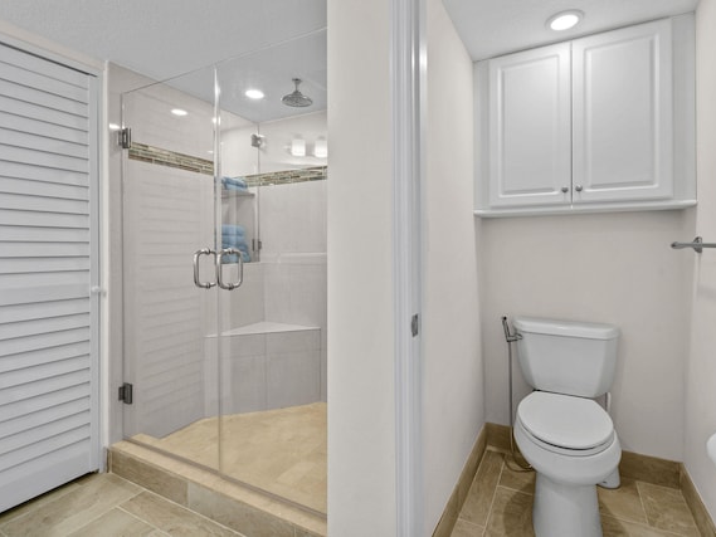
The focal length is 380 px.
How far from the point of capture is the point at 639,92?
157cm

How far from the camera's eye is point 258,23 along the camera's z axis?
157cm

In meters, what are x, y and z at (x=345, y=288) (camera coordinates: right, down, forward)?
(-0.04, 0.06, 1.16)

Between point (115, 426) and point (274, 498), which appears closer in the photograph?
point (274, 498)

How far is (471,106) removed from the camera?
1860mm

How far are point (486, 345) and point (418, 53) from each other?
5.12ft

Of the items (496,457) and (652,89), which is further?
(496,457)

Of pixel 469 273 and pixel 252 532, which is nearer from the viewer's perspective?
pixel 252 532

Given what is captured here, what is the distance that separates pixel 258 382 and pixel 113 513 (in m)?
0.81

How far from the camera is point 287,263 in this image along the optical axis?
169 centimetres

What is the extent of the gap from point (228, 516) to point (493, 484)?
3.93 ft

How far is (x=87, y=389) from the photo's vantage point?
192 centimetres

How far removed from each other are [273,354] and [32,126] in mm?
1441

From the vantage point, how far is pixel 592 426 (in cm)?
140

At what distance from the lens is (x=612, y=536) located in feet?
4.68

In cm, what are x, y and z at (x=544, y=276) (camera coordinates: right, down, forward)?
(98, 4, 195)

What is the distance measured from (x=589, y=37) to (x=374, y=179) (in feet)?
4.55

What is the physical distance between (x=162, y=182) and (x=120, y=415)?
123 cm

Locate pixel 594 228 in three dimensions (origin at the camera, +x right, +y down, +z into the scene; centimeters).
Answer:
(118, -20, 183)

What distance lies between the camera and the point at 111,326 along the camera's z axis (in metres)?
1.97

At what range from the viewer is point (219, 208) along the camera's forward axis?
5.88ft
